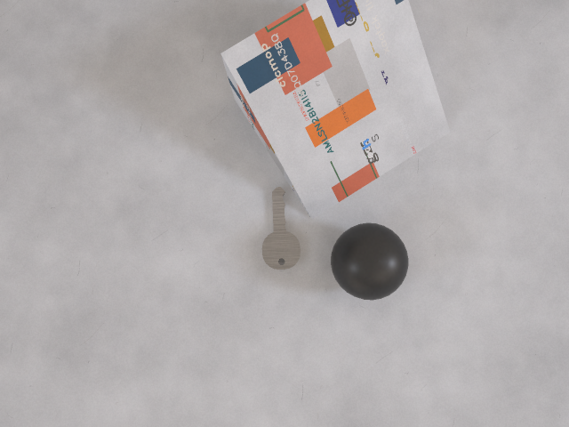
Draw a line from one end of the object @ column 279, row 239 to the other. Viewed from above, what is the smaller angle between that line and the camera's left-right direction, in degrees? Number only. 88
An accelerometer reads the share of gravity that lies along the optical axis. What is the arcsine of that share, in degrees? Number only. 83
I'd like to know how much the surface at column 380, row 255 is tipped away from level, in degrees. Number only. 10
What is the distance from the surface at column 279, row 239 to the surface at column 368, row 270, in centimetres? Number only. 6.3
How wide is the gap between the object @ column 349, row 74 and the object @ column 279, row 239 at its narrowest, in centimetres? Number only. 0.5
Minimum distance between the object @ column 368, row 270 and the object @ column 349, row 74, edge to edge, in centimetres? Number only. 2.2
